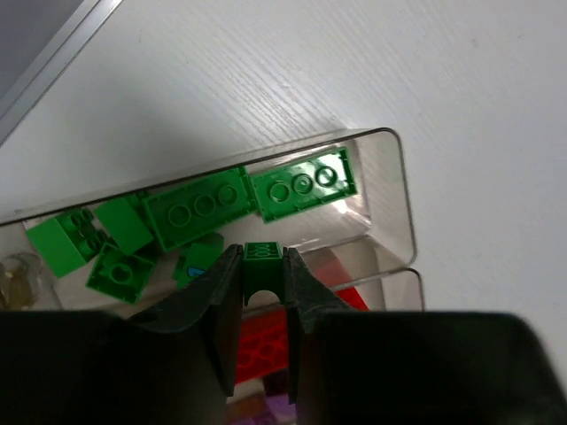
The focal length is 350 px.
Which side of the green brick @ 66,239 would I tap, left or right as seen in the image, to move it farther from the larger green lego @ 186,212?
Right.
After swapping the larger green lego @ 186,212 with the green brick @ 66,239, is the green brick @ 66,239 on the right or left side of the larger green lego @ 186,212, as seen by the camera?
Right.
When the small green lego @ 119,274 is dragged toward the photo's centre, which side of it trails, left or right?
Left.
